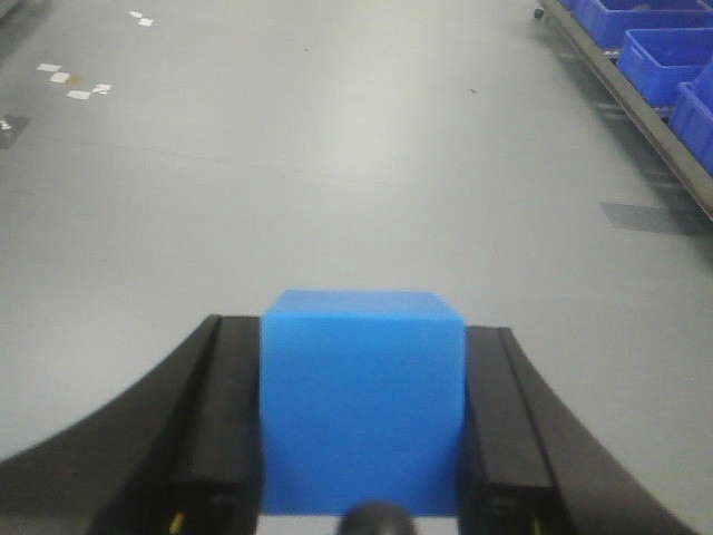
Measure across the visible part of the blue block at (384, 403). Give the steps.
Real span ≈ 3.6 cm
Edge pixels: (260, 402), (463, 404)
Span in pixels = sqrt((463 - 260)^2 + (404 - 402)^2) = 203 px
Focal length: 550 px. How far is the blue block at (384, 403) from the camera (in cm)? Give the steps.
Depth = focal length * real span / span in pixels = 550 * 3.6 / 203 = 9.8 cm
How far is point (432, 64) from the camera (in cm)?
240.3
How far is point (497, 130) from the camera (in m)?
2.08
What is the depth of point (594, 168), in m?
2.00
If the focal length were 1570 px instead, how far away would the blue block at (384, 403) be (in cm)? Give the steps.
Depth = focal length * real span / span in pixels = 1570 * 3.6 / 203 = 27.8 cm
